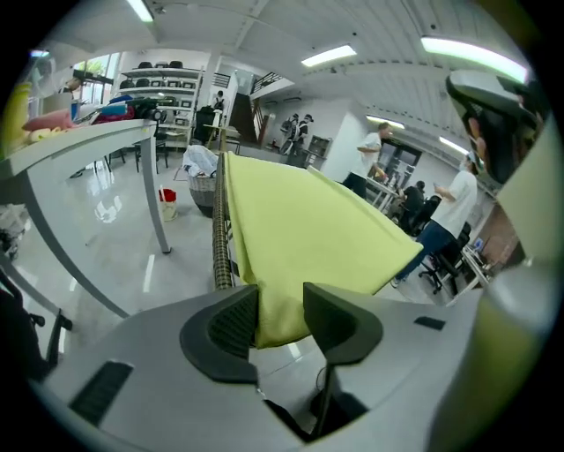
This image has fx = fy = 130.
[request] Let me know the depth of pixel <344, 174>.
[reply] approximately 451.8 centimeters
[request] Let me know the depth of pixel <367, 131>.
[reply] approximately 363.1 centimeters
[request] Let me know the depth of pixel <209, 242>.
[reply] approximately 91.0 centimeters
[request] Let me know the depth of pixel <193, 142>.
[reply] approximately 258.1 centimeters
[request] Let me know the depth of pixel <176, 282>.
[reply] approximately 60.4 centimeters
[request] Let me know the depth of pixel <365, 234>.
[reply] approximately 30.0 centimeters
